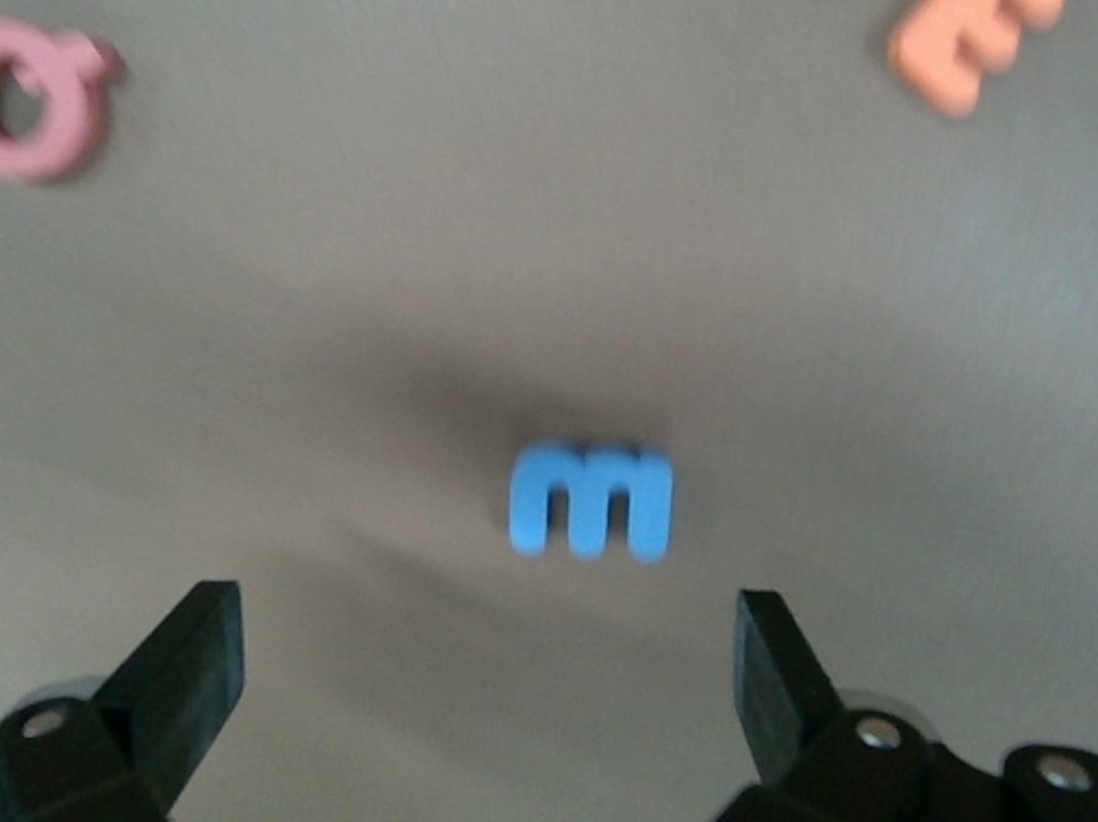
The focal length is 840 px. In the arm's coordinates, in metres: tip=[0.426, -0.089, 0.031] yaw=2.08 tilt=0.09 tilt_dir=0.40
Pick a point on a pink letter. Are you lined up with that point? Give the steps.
Pink letter: pixel (18, 100)
Going straight down, the gripper lands at: (501, 538)
Gap right in the picture ≈ -0.104 m
Gap up in the picture ≈ 0.105 m
Picture right, in the arm's axes = (cos(yaw), sin(yaw)) = (cos(2.08), sin(2.08)) = (-0.487, 0.873)
Picture up, in the arm's axes = (-sin(yaw), cos(yaw)) = (-0.873, -0.487)
Move = gap right × picture right + gap up × picture up = -0.104 × (-0.487, 0.873) + 0.105 × (-0.873, -0.487) = (-0.041, -0.142) m
New position = tip + move = (0.426, -0.089) + (-0.041, -0.142) = (0.385, -0.231) m
Distance to move = √((-0.041)² + (-0.142)²) = 0.148 m
Lined up (within 0.02 m)? 0.148 ≥ 0.02, so no
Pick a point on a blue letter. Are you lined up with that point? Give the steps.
Blue letter: pixel (591, 499)
Going straight down, the gripper lands at: (501, 538)
Gap right in the picture ≈ 0.021 m
Gap up in the picture ≈ 0.013 m
Picture right, in the arm's axes = (cos(yaw), sin(yaw)) = (cos(2.08), sin(2.08)) = (-0.487, 0.873)
Picture up, in the arm's axes = (-sin(yaw), cos(yaw)) = (-0.873, -0.487)
Move = gap right × picture right + gap up × picture up = 0.021 × (-0.487, 0.873) + 0.013 × (-0.873, -0.487) = (-0.022, 0.012) m
New position = tip + move = (0.426, -0.089) + (-0.022, 0.012) = (0.404, -0.077) m
Distance to move = √((-0.022)² + 0.012²) = 0.025 m
Lined up (within 0.02 m)? 0.025 ≥ 0.02, so no
